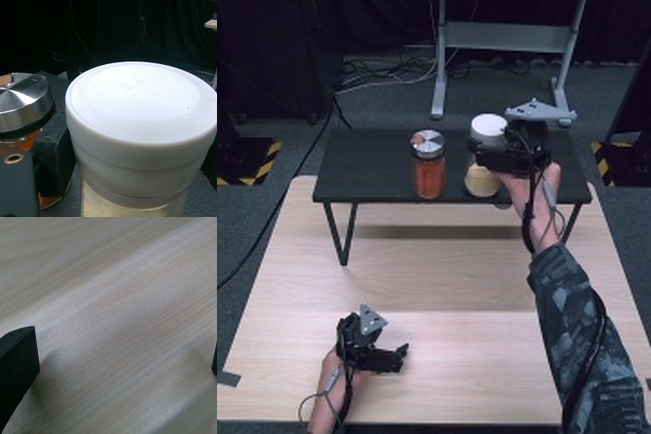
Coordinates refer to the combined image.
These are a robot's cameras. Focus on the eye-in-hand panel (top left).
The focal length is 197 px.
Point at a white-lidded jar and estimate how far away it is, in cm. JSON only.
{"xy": [143, 131], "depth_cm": 5.9}
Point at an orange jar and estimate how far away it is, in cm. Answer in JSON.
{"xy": [9, 112], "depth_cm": 11.6}
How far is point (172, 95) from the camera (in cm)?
7.4
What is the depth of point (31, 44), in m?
1.50
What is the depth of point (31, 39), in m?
1.49
